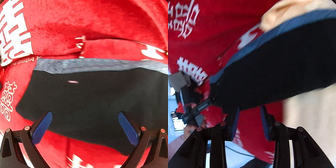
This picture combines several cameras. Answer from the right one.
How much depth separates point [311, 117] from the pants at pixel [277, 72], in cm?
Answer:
around 5.5 cm
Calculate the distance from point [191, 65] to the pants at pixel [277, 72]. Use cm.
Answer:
around 62.6 cm
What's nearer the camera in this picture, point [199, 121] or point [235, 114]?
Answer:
point [235, 114]
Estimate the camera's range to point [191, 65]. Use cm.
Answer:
around 48.2 cm
